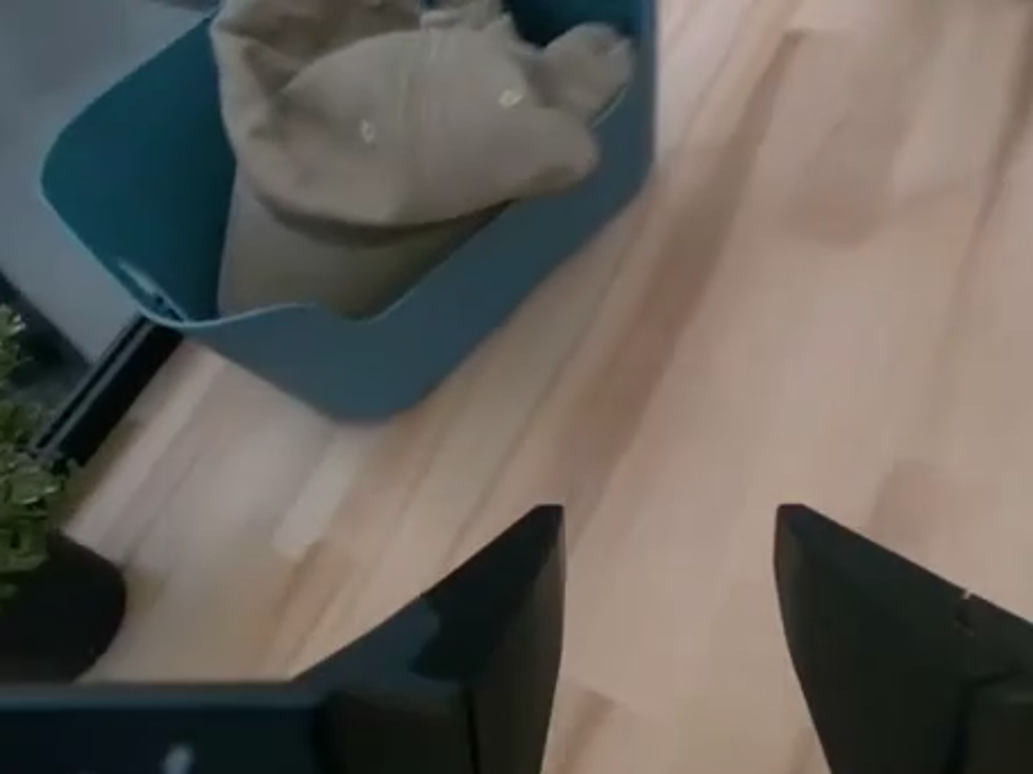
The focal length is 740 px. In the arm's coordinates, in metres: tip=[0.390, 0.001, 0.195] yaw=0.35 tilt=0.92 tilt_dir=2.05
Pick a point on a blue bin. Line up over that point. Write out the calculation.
Blue bin: at (139, 160)
Going straight down, the gripper lands at: (720, 743)
Offset right in the picture ~ -0.262 m
Offset up in the picture ~ 0.256 m
Picture right, in the arm's axes = (cos(yaw), sin(yaw)) = (cos(0.35), sin(0.35)) = (0.939, 0.343)
Picture up, in the arm's axes = (-sin(yaw), cos(yaw)) = (-0.343, 0.939)
Move = offset right * picture right + offset up * picture up = -0.262 * (0.939, 0.343) + 0.256 * (-0.343, 0.939) = (-0.334, 0.151) m
Target = tip + move = (0.390, 0.001) + (-0.334, 0.151) = (0.056, 0.152) m
Length of the move = sqrt((-0.334)**2 + 0.151**2) = 0.367 m
Lined up to begin with (within 0.02 m)? 0.367 >= 0.02, so no
